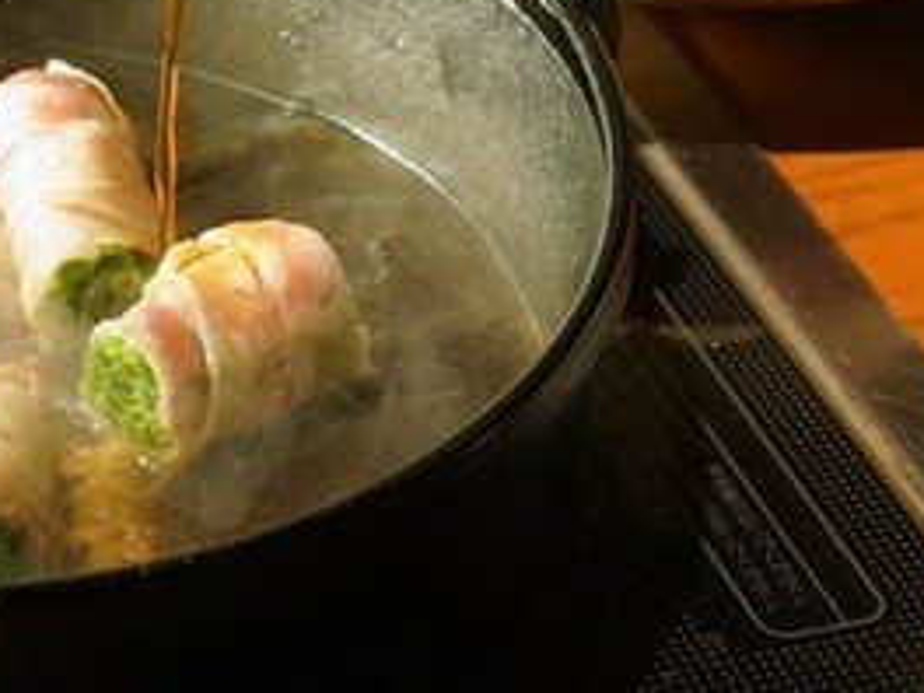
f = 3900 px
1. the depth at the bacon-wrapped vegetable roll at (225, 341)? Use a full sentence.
Measured from the camera, the bacon-wrapped vegetable roll at (225, 341) is 27.2 in away.
